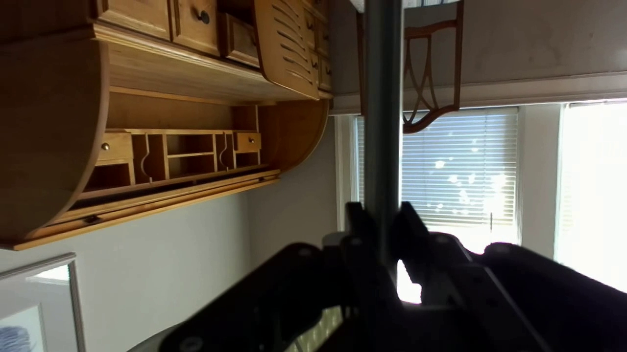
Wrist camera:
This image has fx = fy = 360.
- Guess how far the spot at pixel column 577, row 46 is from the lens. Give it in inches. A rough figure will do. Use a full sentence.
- The depth of the spot at pixel column 577, row 46 is 49 in.
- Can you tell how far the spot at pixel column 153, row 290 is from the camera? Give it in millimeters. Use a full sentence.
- From where the picture was taken, the spot at pixel column 153, row 290 is about 1431 mm away.
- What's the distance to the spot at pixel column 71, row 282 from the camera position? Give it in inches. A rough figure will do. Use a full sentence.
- In camera coordinates, the spot at pixel column 71, row 282 has a depth of 45 in.
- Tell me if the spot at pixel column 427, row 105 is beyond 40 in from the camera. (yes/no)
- Yes.
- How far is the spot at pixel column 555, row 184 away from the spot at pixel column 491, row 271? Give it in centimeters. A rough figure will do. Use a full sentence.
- A straight line from the spot at pixel column 555, row 184 to the spot at pixel column 491, row 271 would be 146 cm long.
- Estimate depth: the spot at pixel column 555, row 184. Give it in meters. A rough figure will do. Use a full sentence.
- The spot at pixel column 555, row 184 appears at a camera distance of 1.32 m.
